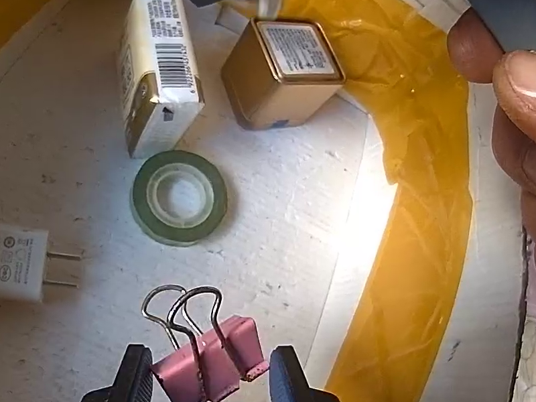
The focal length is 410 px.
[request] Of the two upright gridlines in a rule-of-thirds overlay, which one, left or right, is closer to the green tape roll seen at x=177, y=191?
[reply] Left
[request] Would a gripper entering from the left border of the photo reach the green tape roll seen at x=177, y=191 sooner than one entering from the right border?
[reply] Yes
